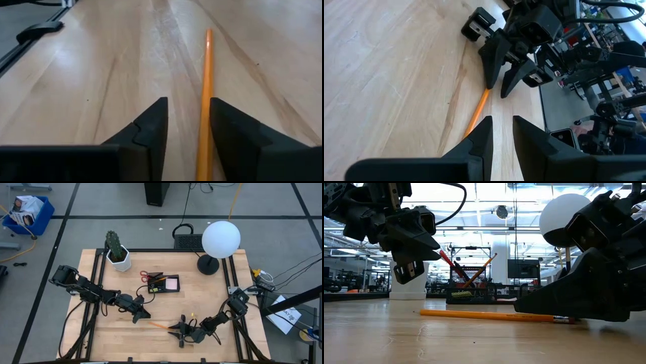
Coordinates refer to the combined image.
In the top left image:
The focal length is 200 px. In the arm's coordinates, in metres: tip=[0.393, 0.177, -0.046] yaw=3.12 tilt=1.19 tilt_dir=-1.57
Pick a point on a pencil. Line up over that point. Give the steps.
Pencil: pixel (206, 82)
Spot straight below the gripper: (188, 118)
Offset right in the picture ≈ 0.014 m
Offset up in the picture ≈ 0.027 m
Picture right, in the arm's axes = (cos(yaw), sin(yaw)) = (cos(3.12), sin(3.12)) = (-1.000, 0.022)
Picture up, in the arm's axes = (-sin(yaw), cos(yaw)) = (-0.022, -1.000)
Move = offset right × picture right + offset up × picture up = 0.014 × (-1.000, 0.022) + 0.027 × (-0.022, -1.000) = (-0.015, -0.027) m
New position = tip + move = (0.393, 0.177) + (-0.015, -0.027) = (0.378, 0.150) m
Distance to move = √((-0.015)² + (-0.027)²) = 0.031 m
Lined up already (within 0.02 m)? 0.031 ≥ 0.02, so no
